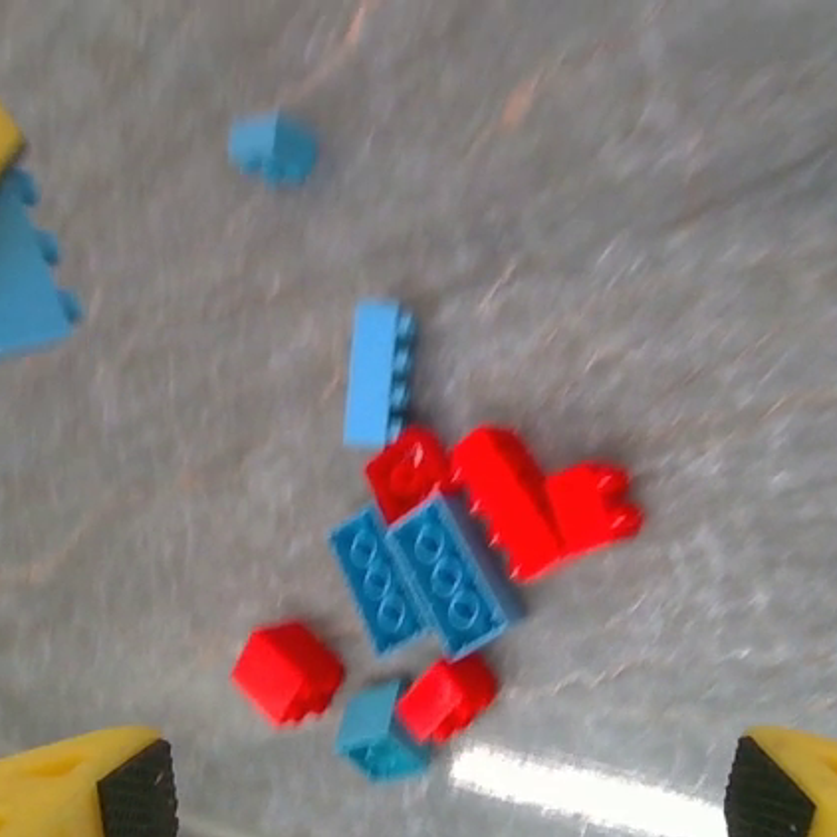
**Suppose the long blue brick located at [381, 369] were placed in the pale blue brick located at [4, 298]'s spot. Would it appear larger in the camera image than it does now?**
Yes.

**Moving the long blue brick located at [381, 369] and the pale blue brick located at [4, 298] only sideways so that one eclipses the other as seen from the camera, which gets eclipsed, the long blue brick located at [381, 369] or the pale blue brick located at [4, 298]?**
The long blue brick.

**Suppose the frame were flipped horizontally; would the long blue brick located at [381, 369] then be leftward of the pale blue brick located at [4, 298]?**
Yes.

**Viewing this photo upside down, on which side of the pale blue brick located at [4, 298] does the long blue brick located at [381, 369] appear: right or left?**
Left.

